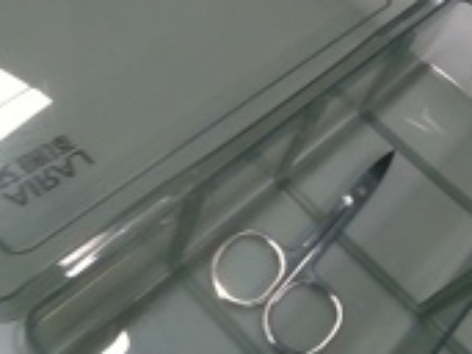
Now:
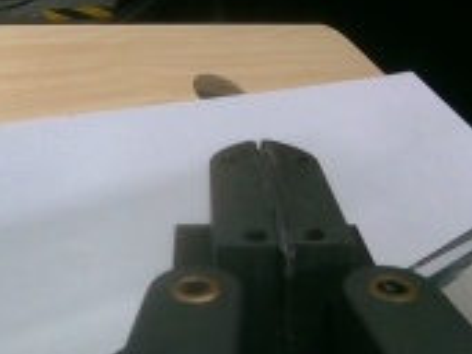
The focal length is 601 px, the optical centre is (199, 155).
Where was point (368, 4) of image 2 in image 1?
out of view
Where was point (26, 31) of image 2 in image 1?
out of view
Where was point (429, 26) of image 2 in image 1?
out of view
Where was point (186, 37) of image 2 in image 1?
out of view
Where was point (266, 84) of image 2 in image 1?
out of view
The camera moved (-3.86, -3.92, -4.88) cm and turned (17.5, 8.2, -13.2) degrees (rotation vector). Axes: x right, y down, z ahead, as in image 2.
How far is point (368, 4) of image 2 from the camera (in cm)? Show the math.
Match in image 1: out of view, so can't triangulate
Depth ≈ 114.6 cm
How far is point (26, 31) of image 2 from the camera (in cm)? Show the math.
Match in image 1: out of view, so can't triangulate
Depth ≈ 39.2 cm
